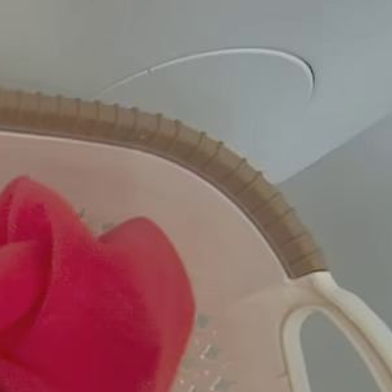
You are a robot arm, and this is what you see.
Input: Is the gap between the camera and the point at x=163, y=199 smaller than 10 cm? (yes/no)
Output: No.
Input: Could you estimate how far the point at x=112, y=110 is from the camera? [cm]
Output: 22.1 cm from the camera.
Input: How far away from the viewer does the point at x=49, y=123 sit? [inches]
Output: Roughly 8.5 in from the viewpoint.
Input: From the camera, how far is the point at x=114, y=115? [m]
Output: Approximately 0.221 m.
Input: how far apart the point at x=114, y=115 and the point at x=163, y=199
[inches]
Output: 1.5 in
